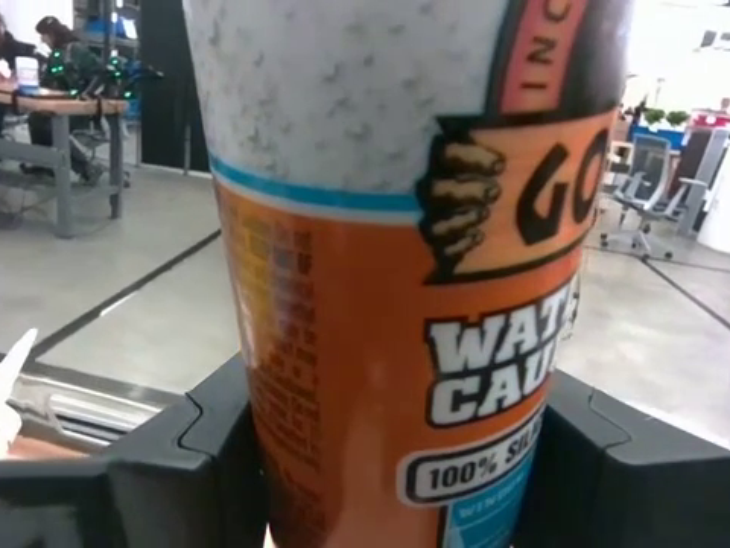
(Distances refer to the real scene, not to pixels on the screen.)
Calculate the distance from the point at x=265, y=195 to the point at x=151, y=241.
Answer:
342.6 cm
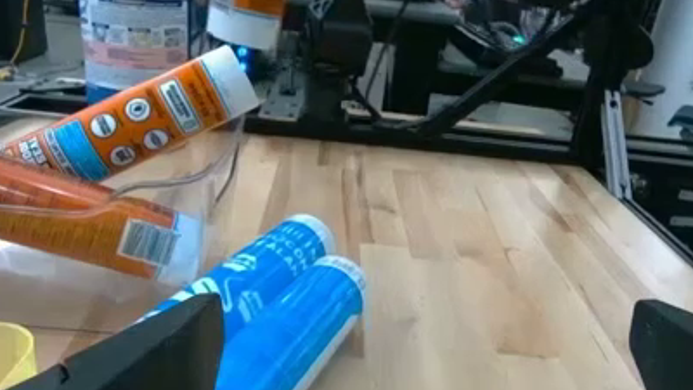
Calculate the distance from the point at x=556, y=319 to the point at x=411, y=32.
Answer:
73.2 cm
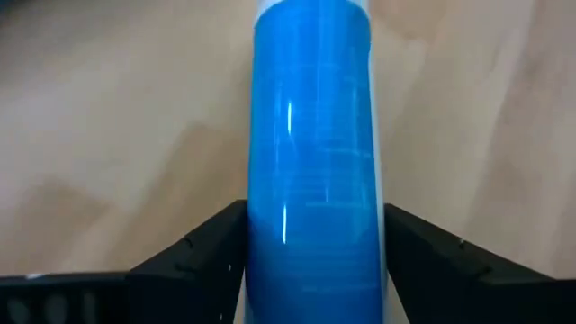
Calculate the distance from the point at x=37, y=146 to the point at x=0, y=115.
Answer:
2.1 cm
